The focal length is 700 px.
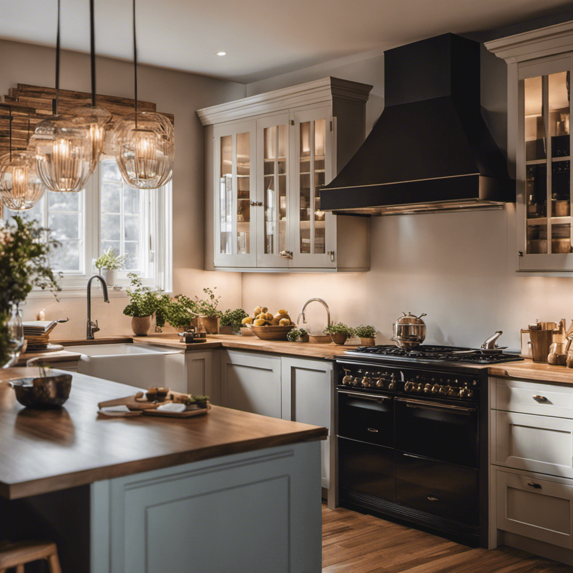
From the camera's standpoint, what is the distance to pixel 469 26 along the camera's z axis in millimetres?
4277

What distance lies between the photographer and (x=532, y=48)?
3742 mm

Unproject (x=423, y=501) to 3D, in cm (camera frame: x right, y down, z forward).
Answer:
(75, 117, 385)

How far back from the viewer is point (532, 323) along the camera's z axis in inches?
161

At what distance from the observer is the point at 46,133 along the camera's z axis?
2.45m

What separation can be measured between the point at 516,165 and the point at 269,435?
7.75ft

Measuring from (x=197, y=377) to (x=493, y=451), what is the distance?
2191 mm

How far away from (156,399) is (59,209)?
2852 millimetres

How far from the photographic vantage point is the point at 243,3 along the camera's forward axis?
13.2ft

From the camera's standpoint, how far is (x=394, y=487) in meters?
4.01

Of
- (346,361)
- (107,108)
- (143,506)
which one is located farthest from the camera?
(107,108)

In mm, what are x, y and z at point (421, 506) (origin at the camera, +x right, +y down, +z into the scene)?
(742, 1208, 3865)

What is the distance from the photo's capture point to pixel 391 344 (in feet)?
15.7

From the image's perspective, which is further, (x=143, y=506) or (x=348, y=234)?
(x=348, y=234)

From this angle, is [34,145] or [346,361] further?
[346,361]

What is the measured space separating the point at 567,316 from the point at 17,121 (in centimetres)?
374

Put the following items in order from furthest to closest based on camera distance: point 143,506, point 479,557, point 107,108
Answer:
point 107,108
point 479,557
point 143,506

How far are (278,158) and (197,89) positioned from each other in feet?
3.82

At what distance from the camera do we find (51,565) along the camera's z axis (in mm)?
2016

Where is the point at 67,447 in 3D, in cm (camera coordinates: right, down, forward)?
(-66, 49, 213)

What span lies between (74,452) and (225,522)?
0.52m

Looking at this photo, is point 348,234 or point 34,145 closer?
point 34,145

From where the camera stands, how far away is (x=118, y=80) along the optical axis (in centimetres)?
529
